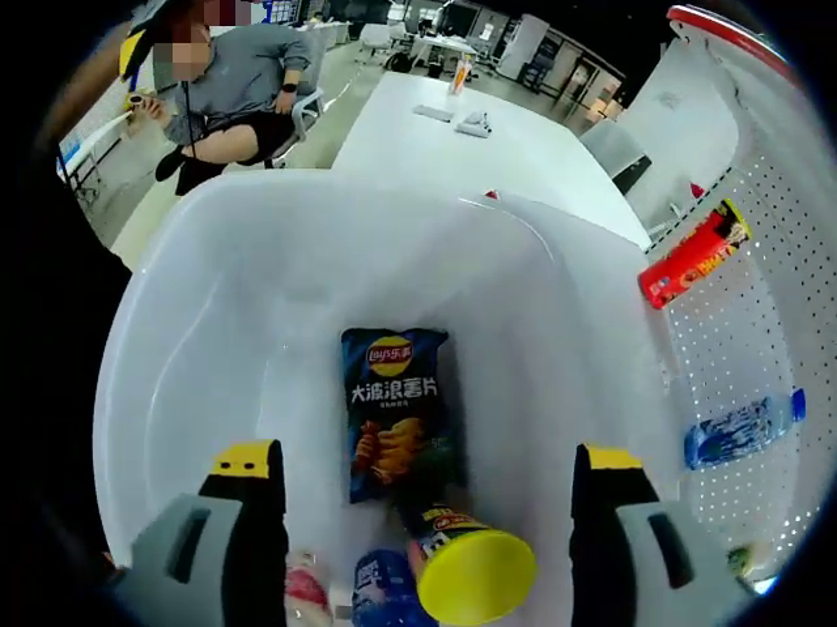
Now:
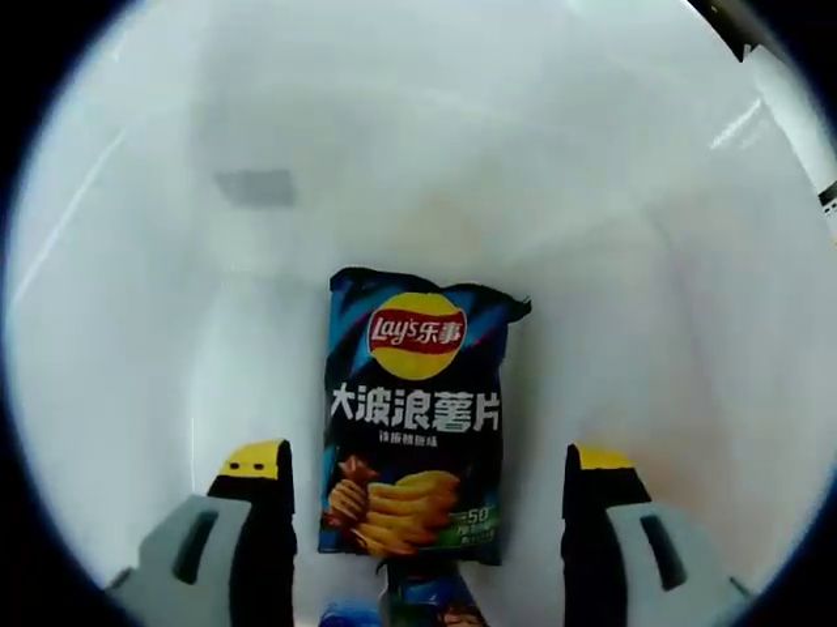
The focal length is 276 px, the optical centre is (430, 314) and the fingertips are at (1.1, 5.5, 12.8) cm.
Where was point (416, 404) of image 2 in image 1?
[395, 387]
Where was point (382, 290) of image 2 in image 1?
[371, 338]
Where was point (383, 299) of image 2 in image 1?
[372, 342]
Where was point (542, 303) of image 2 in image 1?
[452, 332]
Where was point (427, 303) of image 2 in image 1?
[393, 340]
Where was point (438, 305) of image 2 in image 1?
[398, 340]
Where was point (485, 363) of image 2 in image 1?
[425, 363]
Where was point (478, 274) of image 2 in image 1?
[417, 323]
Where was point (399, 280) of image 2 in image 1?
[378, 331]
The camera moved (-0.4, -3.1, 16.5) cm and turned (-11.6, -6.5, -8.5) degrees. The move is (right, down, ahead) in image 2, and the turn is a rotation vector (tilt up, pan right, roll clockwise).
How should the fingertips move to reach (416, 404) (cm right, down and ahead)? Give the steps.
In image 1: (395, 387)
Lens distortion: small
Without the rotation = (395, 387) rotated by (11.6, 6.5, 8.5) degrees = (421, 326)
Shift in y = 326 - 404 = -78 px
Pixels from centre = 326 - 314 = 12 px
Depth = (focal length * move down - pixels from centre * move ahead) / shift = (276 * (-3.1) - 12 * 16.5) / (-78) = (-855.6 - 198) / (-78) = -1053.6 / (-78) = 13.5 cm
Right of the camera ~ -0.7 cm
Down from the camera ~ 4.6 cm
From the fingertips = (right, down, depth) - fingertips = (-0.7, 4.6, 13.5) - (1.1, 5.5, 12.8) = (-1.8, -0.9, 0.7) cm
Between the fingers? maybe
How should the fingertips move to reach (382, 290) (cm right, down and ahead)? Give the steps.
In image 1: (371, 338)
Lens distortion: too large to triangulate
Estimated depth ~ 16.0 cm
Right of the camera = (x - centre x) * depth / focal length = (382 - 430) * 16.0 / 276 = -2.8 cm
Down from the camera = (y - centre y) * depth / focal length = (290 - 314) * 16.0 / 276 = -1.4 cm
From the fingertips = (right, down, depth) - fingertips = (-2.8, -1.4, 16.0) - (1.1, 5.5, 12.8) = (-3.9, -6.9, 3.2) cm
Between the fingers? no
